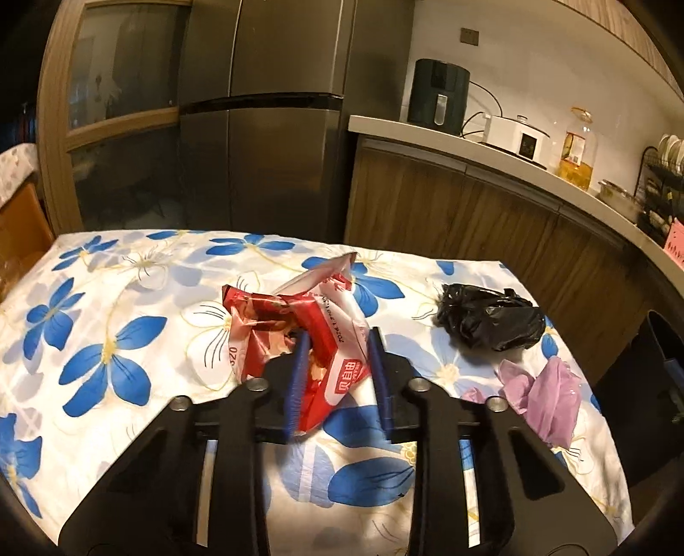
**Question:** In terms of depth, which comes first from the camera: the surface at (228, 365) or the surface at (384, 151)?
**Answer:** That's the surface at (228, 365).

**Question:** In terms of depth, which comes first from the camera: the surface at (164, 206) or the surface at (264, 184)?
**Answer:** That's the surface at (264, 184).

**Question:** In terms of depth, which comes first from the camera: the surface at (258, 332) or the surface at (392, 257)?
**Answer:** That's the surface at (258, 332).

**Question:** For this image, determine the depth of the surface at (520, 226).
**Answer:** Looks like 0.578 metres.

